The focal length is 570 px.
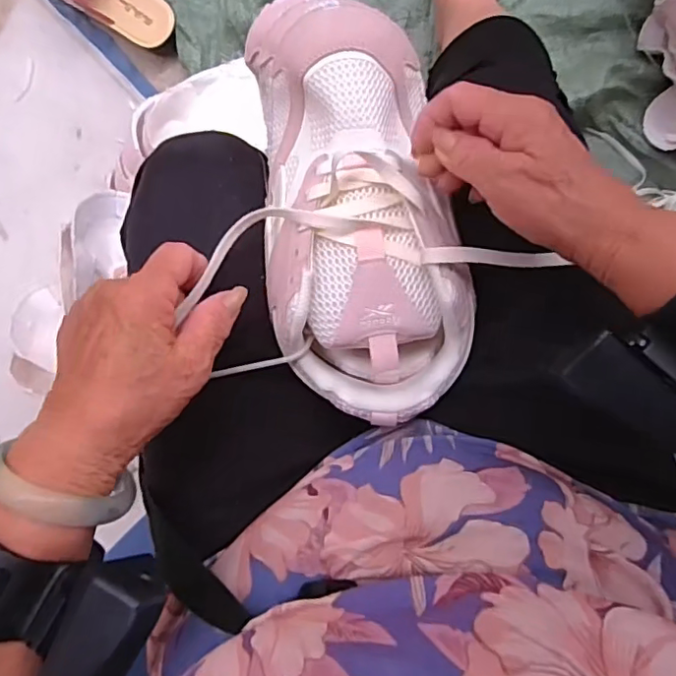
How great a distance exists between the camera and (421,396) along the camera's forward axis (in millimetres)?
332

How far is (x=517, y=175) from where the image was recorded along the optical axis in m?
0.252

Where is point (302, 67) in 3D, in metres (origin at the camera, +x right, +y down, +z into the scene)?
(-0.020, -0.156, 0.312)

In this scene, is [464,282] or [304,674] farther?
[464,282]

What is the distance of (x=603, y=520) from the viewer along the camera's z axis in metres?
0.307

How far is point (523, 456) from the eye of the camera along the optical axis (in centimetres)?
34.3

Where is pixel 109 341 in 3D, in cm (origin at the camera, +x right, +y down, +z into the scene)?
(-10.5, 0.0, 26.5)

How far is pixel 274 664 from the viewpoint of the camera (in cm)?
22.3

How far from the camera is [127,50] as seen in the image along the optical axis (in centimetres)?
71.2

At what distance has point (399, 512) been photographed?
1.000 ft

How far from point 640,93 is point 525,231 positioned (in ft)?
1.715

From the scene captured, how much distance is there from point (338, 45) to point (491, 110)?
100mm

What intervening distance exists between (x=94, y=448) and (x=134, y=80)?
62.3 cm

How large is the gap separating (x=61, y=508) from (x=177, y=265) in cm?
12.2

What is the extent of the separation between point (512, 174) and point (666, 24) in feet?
1.703

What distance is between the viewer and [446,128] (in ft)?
0.939

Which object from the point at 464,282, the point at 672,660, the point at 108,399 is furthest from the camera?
the point at 464,282

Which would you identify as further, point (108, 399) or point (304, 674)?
point (108, 399)

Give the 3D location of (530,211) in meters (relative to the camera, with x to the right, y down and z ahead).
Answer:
(0.091, -0.061, 0.258)

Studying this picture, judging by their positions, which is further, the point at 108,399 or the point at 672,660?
the point at 108,399

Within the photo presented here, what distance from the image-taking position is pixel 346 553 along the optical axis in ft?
0.958

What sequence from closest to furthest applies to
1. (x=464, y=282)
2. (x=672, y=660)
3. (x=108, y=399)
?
(x=672, y=660)
(x=108, y=399)
(x=464, y=282)

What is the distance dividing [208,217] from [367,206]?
0.323ft
